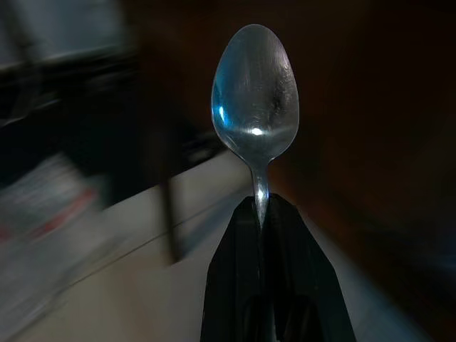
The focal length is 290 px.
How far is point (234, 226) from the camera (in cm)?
8.5
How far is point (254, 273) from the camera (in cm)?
7.2
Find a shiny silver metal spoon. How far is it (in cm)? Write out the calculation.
Location: (255, 101)
Edges: (214, 126), (298, 126)
Apparent size = 298 - 214 = 84 px
Real size ≈ 3.8 cm
Distance from the camera = focal length · real size / apparent size = 290 · 3.8 / 84 = 13.1 cm
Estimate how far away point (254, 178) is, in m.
0.114
